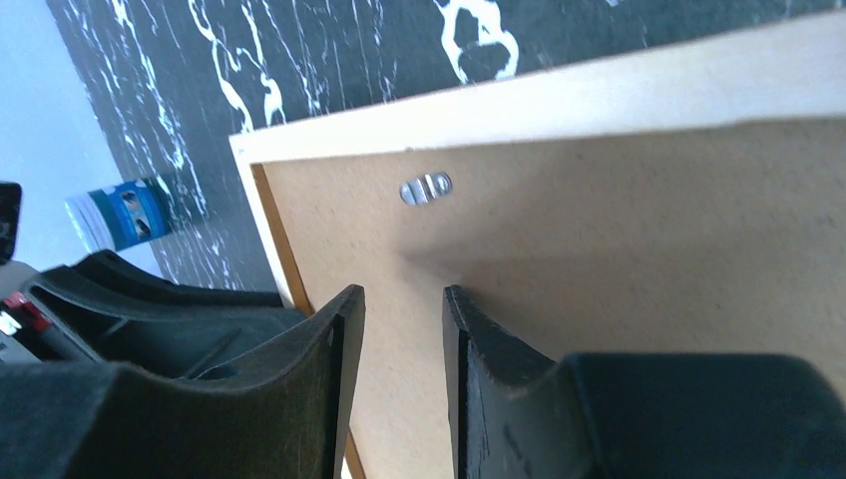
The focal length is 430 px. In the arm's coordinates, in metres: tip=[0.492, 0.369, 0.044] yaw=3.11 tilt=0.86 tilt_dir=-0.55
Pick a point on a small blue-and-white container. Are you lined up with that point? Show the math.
Small blue-and-white container: pixel (115, 215)
Where the gripper would land if it went straight down: (430, 278)
Error right in the image: about -0.385 m
Error up in the image: about -0.083 m, after correcting for the viewing angle (in raw pixels, the point is above the landing spot)
Image right, in the arm's axes = (cos(yaw), sin(yaw)) = (cos(3.11), sin(3.11)) = (-1.000, 0.032)
Image up, in the arm's axes = (-sin(yaw), cos(yaw)) = (-0.032, -1.000)
Move = error right * image right + error up * image up = -0.385 * (-1.000, 0.032) + (-0.083) * (-0.032, -1.000) = (0.388, 0.071) m
Target = tip + move = (0.492, 0.369) + (0.388, 0.071) = (0.880, 0.440) m
Length of the move = sqrt(0.388^2 + 0.071^2) = 0.394 m
Lined up (within 0.02 m)? 0.394 >= 0.02, so no
